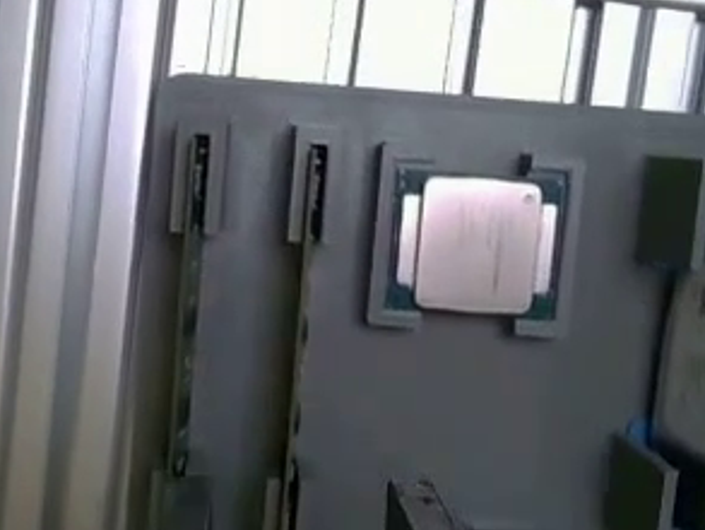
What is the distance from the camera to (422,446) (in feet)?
1.07

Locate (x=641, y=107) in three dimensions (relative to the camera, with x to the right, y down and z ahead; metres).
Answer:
(0.096, -0.053, 0.332)

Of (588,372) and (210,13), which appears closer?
(210,13)

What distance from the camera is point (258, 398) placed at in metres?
0.32

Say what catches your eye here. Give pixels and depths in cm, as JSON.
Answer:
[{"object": "grey holder", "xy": [513, 451], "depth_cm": 33.1}, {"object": "ram", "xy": [294, 343], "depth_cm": 30.3}, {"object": "processor chip", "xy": [477, 244], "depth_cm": 30.6}]

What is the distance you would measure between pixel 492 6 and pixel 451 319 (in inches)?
4.12

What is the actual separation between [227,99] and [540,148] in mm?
103

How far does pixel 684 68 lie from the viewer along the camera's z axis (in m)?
0.33

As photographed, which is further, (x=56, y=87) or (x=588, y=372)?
(x=588, y=372)

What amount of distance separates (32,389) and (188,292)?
0.224 feet

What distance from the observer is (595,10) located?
0.33 metres

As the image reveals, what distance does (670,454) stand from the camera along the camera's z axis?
31.7cm

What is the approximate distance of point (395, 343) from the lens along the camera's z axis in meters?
0.32

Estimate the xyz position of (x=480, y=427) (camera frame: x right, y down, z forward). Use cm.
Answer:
(4.2, 5.4, 32.8)

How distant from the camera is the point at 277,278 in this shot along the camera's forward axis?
0.31 meters

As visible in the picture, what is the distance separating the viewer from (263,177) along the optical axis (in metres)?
0.31

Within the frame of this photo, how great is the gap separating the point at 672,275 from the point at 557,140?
0.06 meters
